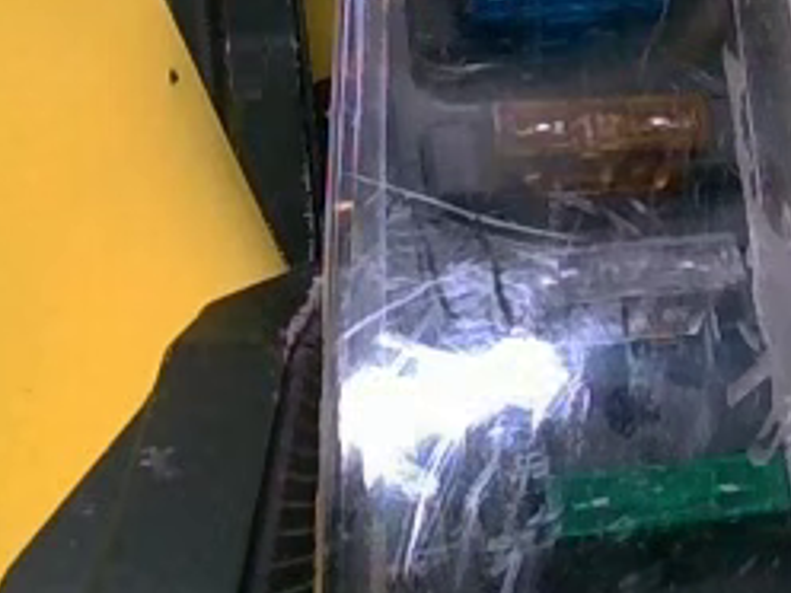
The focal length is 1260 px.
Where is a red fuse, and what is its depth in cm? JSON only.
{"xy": [610, 145], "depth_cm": 10.2}
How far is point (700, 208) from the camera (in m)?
0.100
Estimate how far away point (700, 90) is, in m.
0.105
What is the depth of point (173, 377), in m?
0.079
